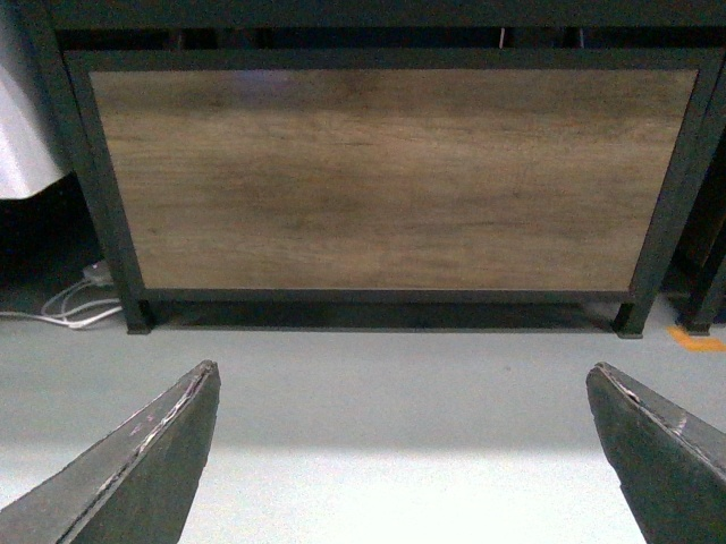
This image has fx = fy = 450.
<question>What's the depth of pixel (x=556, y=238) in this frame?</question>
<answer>32.7 in or so.</answer>
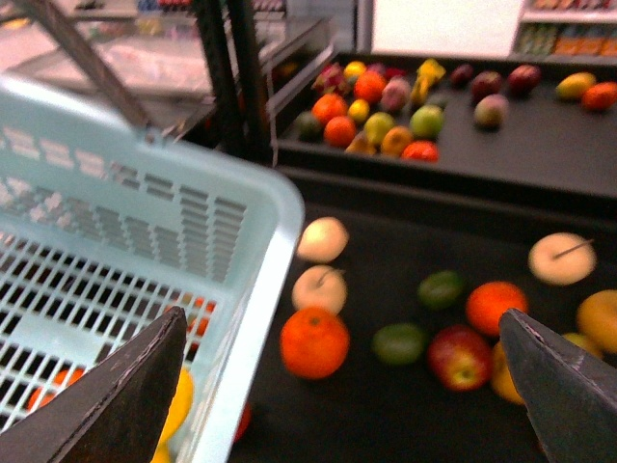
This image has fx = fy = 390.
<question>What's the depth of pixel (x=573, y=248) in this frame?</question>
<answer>24.2 in or so.</answer>
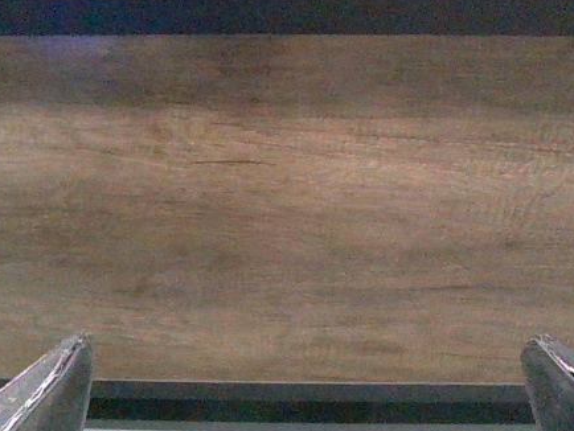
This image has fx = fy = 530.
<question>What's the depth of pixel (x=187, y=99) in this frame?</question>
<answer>17.3 in or so.</answer>
